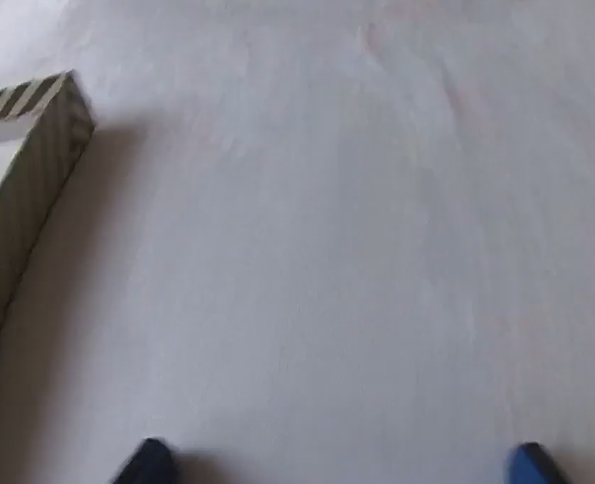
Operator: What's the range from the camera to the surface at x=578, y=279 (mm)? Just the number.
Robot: 131
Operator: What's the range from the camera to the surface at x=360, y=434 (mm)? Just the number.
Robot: 109
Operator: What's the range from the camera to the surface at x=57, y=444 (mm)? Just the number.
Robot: 112
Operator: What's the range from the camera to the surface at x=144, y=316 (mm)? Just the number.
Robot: 136
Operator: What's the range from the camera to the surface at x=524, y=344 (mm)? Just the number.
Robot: 119
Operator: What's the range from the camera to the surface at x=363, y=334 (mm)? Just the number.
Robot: 126
